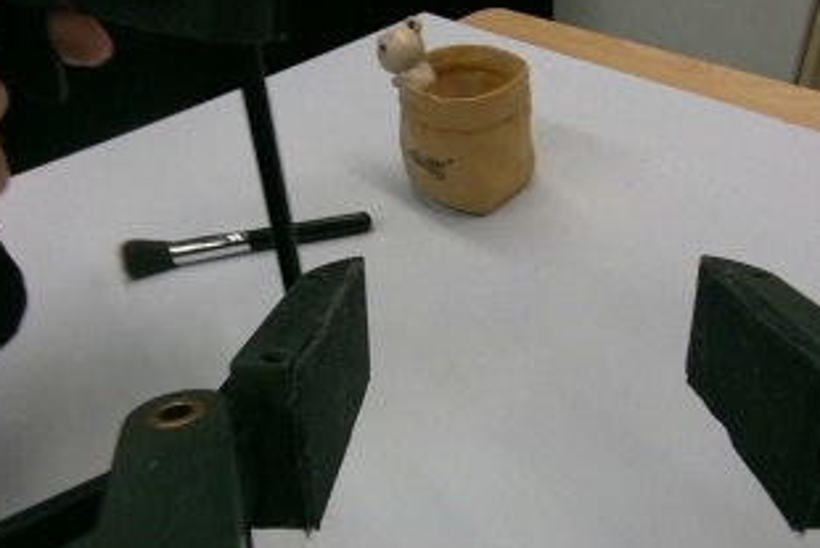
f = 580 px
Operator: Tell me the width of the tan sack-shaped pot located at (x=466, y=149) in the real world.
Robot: 7.5 centimetres
